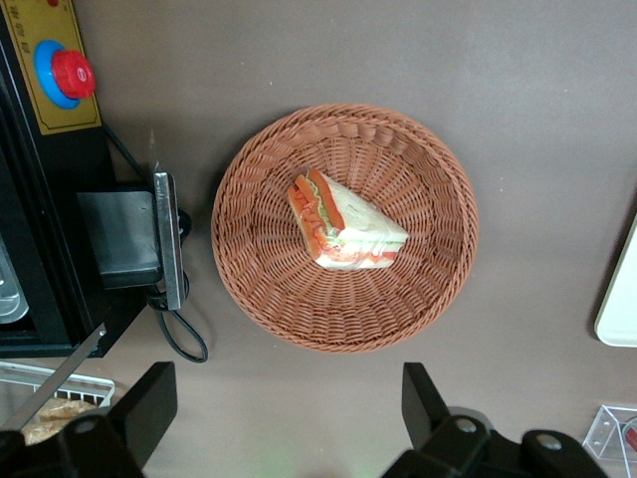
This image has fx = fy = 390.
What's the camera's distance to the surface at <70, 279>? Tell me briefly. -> The depth at the surface at <70, 279> is 36.4 cm.
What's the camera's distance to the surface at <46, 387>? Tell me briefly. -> The depth at the surface at <46, 387> is 32.3 cm.
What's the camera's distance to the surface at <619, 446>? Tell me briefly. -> The depth at the surface at <619, 446> is 60.5 cm.
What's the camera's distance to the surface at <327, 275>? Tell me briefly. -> The depth at the surface at <327, 275> is 48.9 cm.
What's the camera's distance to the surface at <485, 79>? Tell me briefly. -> The depth at the surface at <485, 79> is 41.2 cm.
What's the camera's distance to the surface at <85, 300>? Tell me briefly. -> The depth at the surface at <85, 300> is 38.2 cm.
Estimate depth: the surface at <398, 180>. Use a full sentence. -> The surface at <398, 180> has a depth from the camera of 43.9 cm.
